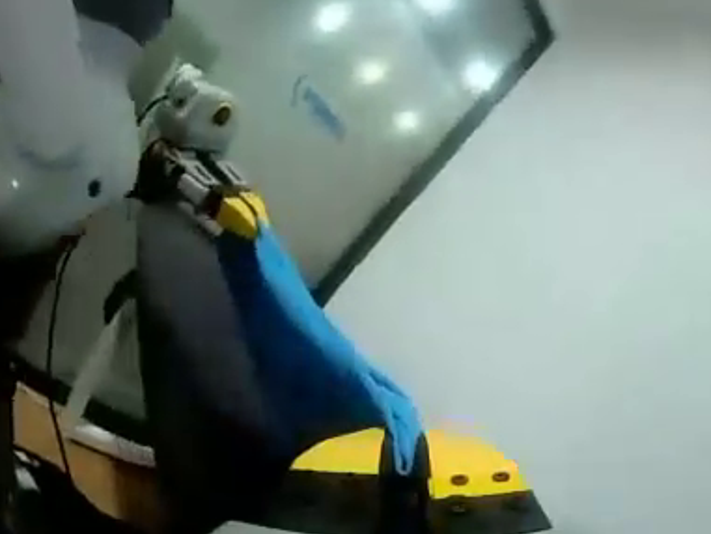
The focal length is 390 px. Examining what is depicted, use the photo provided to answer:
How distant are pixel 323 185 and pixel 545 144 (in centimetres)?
73.8

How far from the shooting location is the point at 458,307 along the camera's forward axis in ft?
3.44

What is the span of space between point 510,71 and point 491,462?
163.5 cm

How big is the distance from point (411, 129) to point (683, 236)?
3.091 feet

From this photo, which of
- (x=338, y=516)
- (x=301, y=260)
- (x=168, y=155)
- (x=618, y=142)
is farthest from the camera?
(x=301, y=260)

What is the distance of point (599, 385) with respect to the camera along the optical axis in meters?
0.70

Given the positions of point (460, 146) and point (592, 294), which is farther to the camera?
point (460, 146)

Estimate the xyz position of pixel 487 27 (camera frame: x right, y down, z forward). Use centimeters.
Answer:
(48.0, -92.0, 124.2)

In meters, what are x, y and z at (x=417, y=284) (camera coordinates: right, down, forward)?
(0.185, 0.054, 1.178)

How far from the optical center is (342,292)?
1.37 metres

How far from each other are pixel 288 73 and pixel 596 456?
4.075 feet

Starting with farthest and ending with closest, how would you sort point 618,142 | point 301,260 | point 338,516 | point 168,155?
1. point 301,260
2. point 618,142
3. point 168,155
4. point 338,516

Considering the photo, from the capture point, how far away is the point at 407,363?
3.477 ft

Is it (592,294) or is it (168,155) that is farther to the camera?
(592,294)

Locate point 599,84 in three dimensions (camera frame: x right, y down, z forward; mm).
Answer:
(848, -648, 1089)

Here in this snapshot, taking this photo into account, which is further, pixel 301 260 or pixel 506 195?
pixel 301 260

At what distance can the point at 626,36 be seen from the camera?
110.4 cm

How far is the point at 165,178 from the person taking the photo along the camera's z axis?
1.168 ft

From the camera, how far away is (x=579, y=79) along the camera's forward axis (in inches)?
45.79

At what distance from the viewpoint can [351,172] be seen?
127.7 centimetres

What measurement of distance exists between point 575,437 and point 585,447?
31mm

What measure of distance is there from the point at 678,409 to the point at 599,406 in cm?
17.9

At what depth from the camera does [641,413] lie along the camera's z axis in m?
0.61
